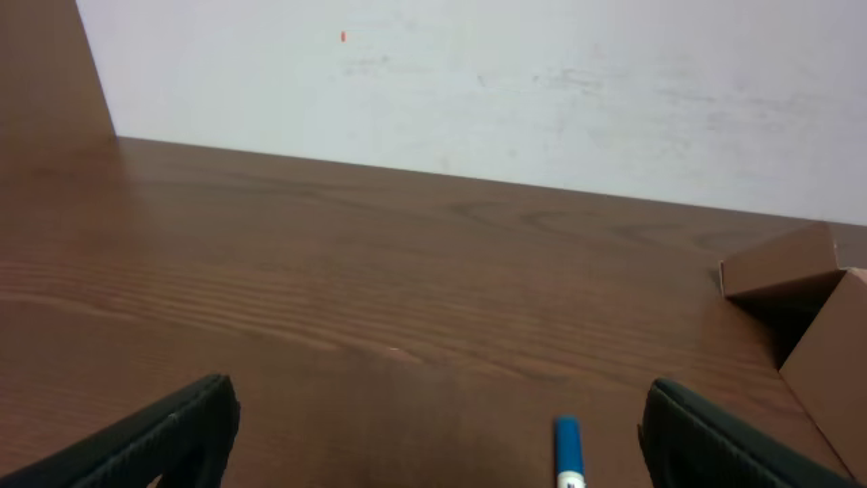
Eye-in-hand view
Input: Do you need to move left to be aligned with the box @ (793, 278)?
A) No B) Yes
Output: A
Input: how do i move the hand so it points straight at the blue marker, left/right and up/down
A) right by 7.9 centimeters, up by 15.3 centimeters B) right by 7.9 centimeters, down by 15.3 centimeters C) left by 7.9 centimeters, down by 15.3 centimeters D) left by 7.9 centimeters, up by 15.3 centimeters
Output: B
Input: 20 centimeters forward along the gripper axis — would that still leave it short of the blue marker?
A) No B) Yes
Output: A
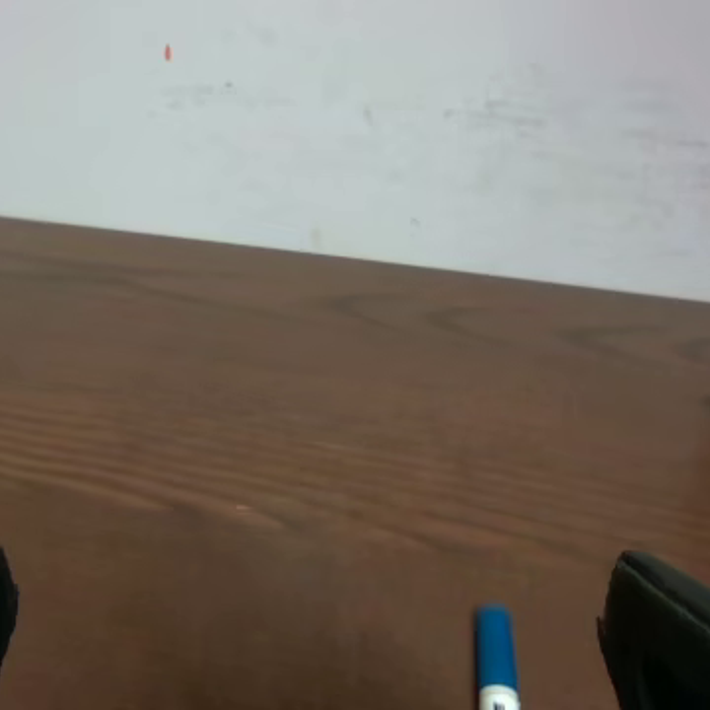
Input: Do you need to move left to be aligned with the blue marker?
A) No B) Yes
Output: A
Input: 7.8 centimeters forward along the gripper axis — would that still leave it short of the blue marker?
A) Yes B) No
Output: A
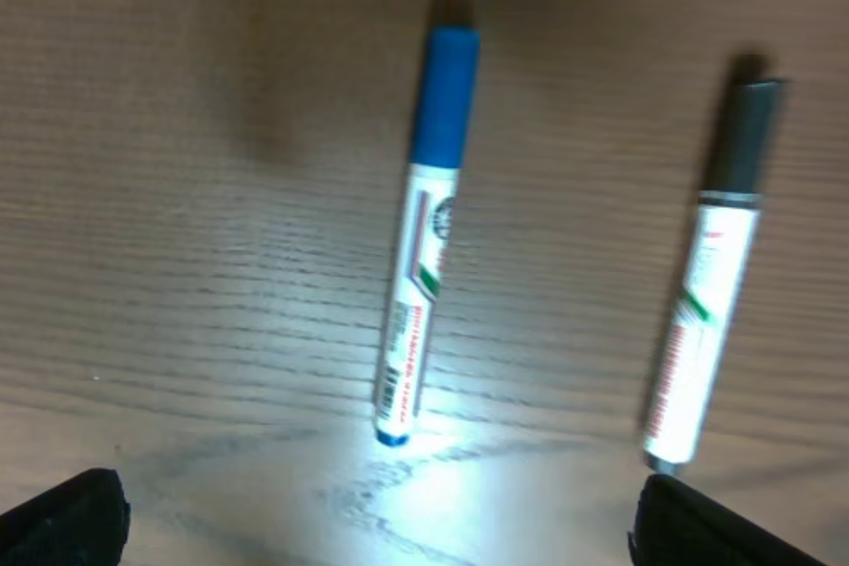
Input: Do you need to move left to be aligned with the marker @ (452, 41)?
A) No B) Yes
Output: A
Input: 8 centimeters forward along the gripper axis — would that still leave it short of the marker @ (452, 41)?
A) Yes B) No
Output: A
